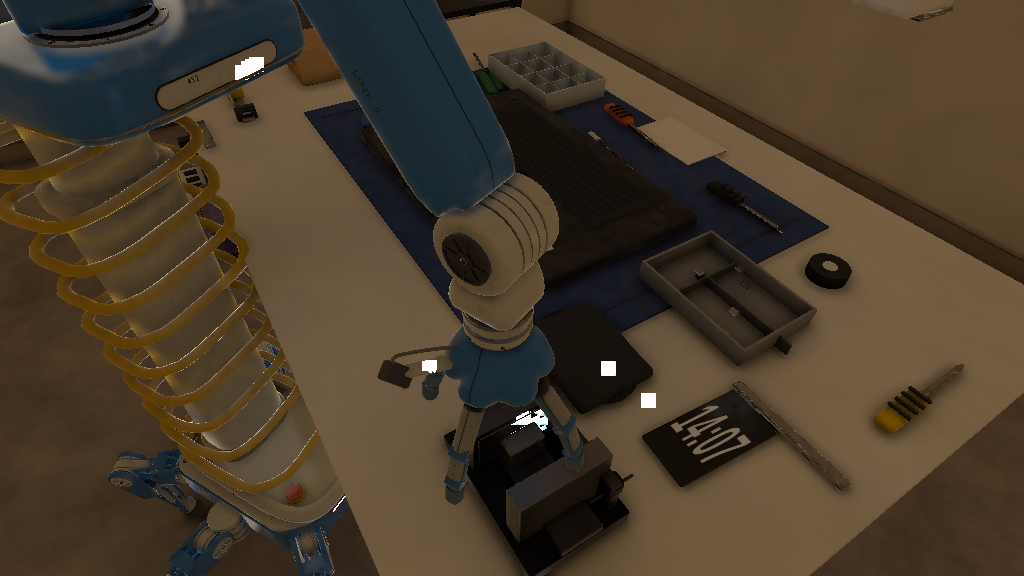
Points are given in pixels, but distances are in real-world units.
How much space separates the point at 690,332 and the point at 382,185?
65.7cm

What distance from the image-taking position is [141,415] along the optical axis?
1622 mm

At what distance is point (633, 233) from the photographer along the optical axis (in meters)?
1.007

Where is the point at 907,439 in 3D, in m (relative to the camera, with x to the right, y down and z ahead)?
(0.516, 0.198, 0.747)

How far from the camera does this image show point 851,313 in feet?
2.989

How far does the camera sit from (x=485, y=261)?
0.388 meters

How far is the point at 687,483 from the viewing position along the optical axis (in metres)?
0.694

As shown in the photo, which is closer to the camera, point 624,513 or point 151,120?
point 151,120

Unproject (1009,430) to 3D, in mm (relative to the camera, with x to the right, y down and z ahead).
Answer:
(1402, 402, 1616)

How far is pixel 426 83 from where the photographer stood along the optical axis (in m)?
0.355

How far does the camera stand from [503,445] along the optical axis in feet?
2.167

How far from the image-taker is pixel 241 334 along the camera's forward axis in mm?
1097

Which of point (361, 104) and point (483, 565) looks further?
point (483, 565)

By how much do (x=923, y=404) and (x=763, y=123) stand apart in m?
2.269

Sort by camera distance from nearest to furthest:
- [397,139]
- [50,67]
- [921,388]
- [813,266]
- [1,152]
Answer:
[397,139] → [50,67] → [921,388] → [813,266] → [1,152]

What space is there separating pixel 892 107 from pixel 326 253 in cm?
225.9

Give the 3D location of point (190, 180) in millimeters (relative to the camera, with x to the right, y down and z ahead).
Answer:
(-1349, -451, 2406)

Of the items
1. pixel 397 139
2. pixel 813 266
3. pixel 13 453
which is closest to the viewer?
pixel 397 139

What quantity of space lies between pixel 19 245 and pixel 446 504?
2339 millimetres

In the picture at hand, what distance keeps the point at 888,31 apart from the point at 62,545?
9.916 ft

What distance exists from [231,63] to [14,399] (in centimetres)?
163.0

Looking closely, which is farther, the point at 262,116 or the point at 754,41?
the point at 754,41

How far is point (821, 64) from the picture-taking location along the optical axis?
7.848 ft
